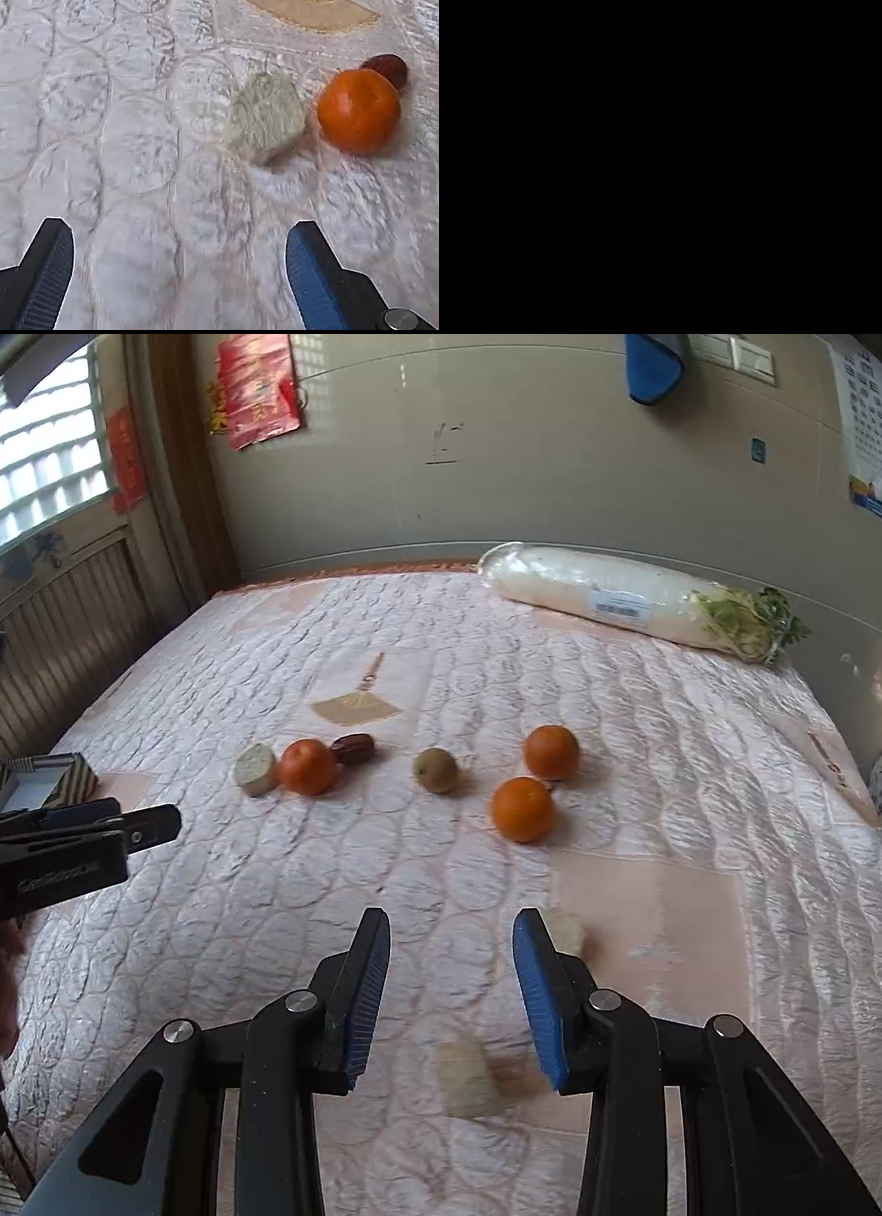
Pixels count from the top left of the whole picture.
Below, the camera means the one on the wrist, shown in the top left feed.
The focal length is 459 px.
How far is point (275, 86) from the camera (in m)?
0.173
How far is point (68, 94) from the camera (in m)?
0.187
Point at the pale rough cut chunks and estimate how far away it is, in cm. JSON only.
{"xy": [265, 117], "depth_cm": 16.8}
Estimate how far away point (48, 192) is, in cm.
16.2
